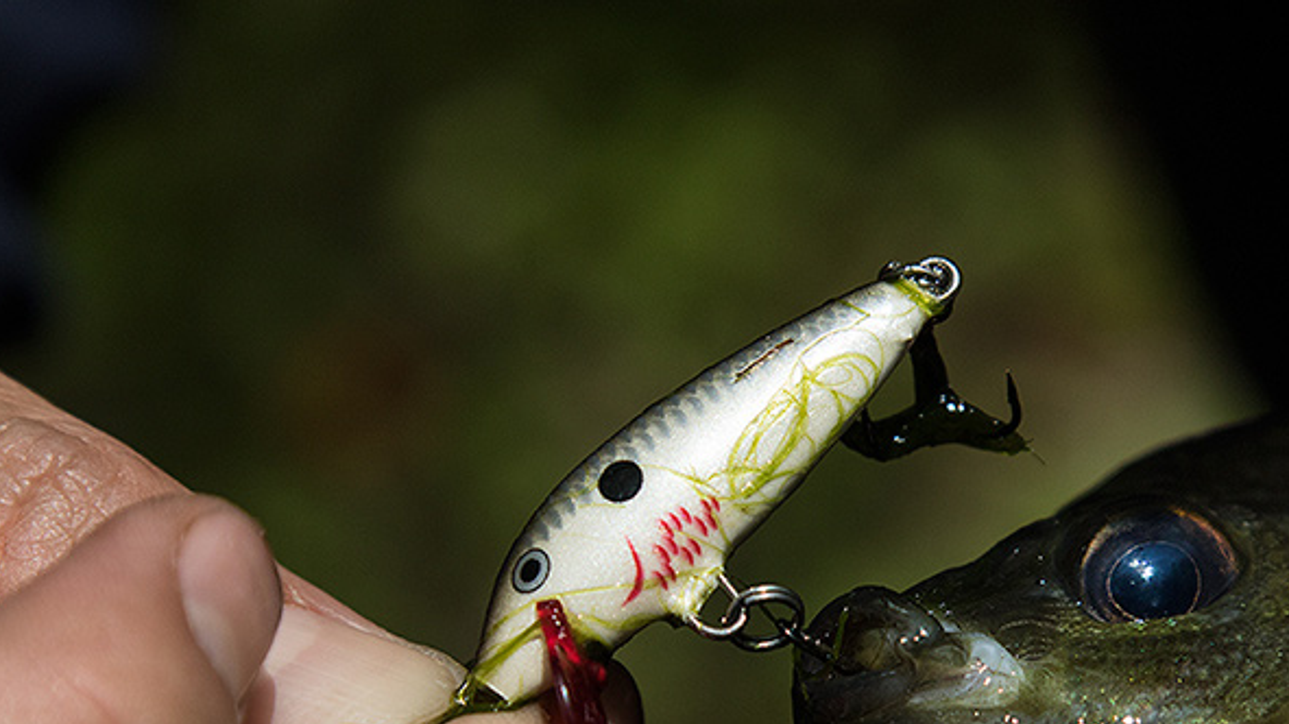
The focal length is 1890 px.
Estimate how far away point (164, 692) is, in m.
0.113
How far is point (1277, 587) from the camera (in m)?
0.137
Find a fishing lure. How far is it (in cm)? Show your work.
Pixel: (709, 502)
Edges: (452, 712), (958, 280)
Size in the image = √((958 − 452)² + (712 − 280)²) = 665 px
Actual size ≈ 4.5 cm
Distance = focal length × actual size ÷ size in the image = 1890 × 4.5 ÷ 665 = 12.8 cm
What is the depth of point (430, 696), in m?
0.130
